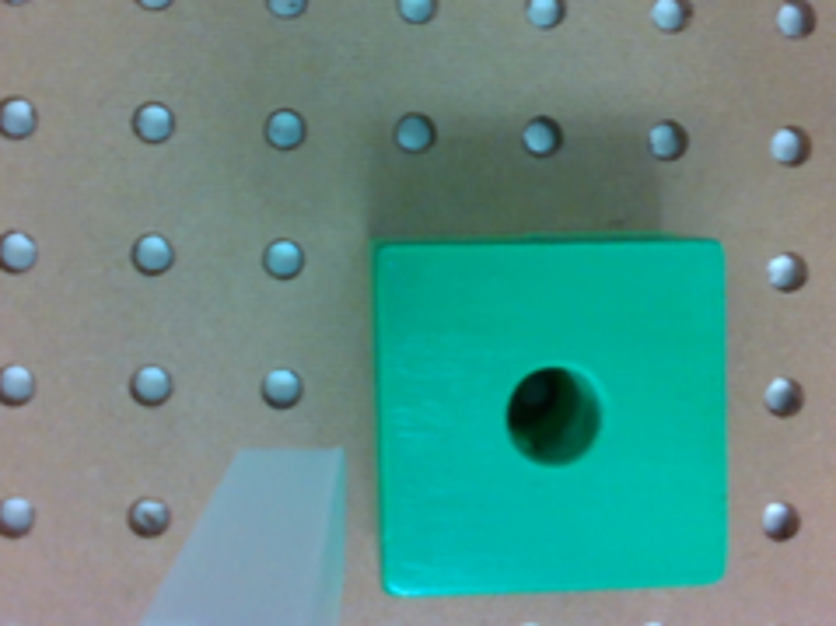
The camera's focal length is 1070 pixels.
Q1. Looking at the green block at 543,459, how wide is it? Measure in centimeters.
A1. 5.9 centimeters

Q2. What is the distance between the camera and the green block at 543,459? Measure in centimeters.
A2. 18.8 centimeters

